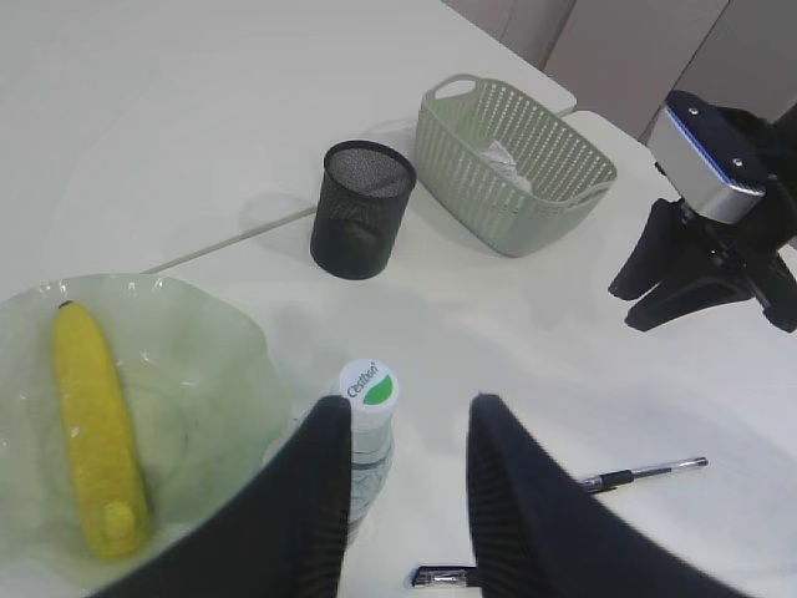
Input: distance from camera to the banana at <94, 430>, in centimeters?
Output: 38.2 cm
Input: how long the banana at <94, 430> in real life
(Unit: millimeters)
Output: 174 mm
